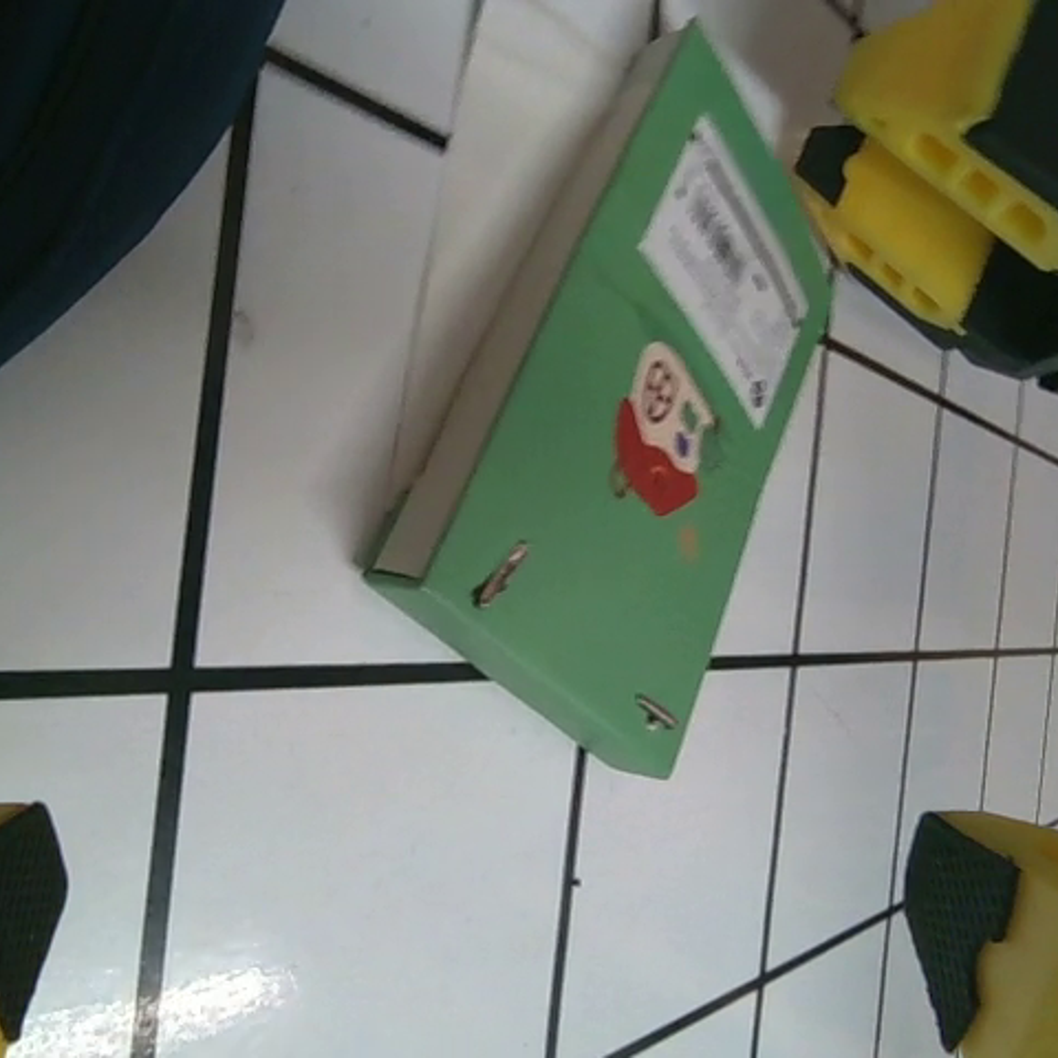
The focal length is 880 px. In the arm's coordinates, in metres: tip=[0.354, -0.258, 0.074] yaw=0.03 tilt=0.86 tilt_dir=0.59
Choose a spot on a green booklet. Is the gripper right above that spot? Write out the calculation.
Green booklet: at (565, 541)
Going straight down, the gripper lands at: (204, 735)
Offset right in the picture ≈ 0.065 m
Offset up in the picture ≈ 0.029 m
Picture right, in the arm's axes = (cos(yaw), sin(yaw)) = (cos(0.03), sin(0.03)) = (1.000, 0.030)
Picture up, in the arm's axes = (-sin(yaw), cos(yaw)) = (-0.030, 1.000)
Move = offset right × picture right + offset up × picture up = 0.065 × (1.000, 0.030) + 0.029 × (-0.030, 1.000) = (0.064, 0.031) m
New position = tip + move = (0.354, -0.258) + (0.064, 0.031) = (0.418, -0.227) m
Distance to move = √(0.064² + 0.031²) = 0.071 m
Lined up (within 0.02 m)? 0.071 ≥ 0.02, so no
